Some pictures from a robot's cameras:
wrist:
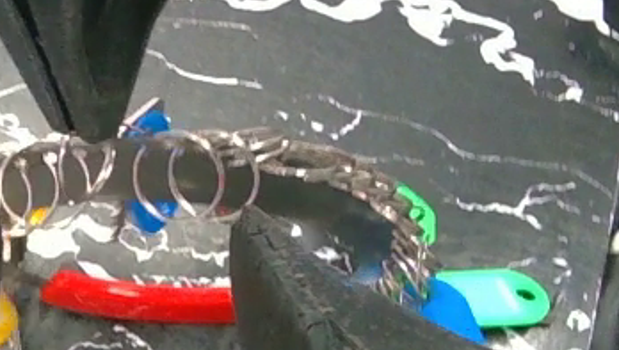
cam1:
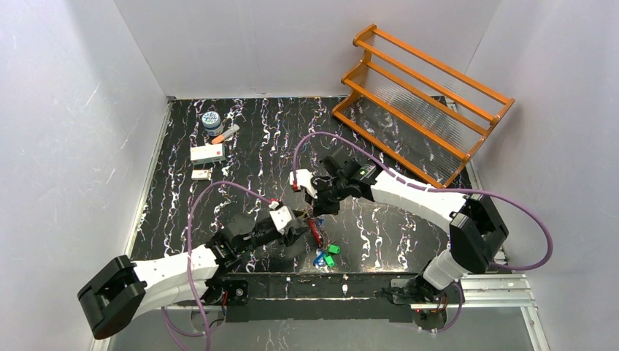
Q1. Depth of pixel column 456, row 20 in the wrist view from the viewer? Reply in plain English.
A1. The depth is 13.0 inches.

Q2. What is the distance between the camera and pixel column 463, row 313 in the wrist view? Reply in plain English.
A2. Maybe 9.5 inches.

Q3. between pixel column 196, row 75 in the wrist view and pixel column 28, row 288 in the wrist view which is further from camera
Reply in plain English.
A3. Pixel column 196, row 75 in the wrist view, I'd say.

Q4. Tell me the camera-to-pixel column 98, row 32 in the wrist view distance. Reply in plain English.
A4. That's 5.5 inches.

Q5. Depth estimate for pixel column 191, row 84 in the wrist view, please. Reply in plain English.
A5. It's roughly 11.9 inches from the lens.

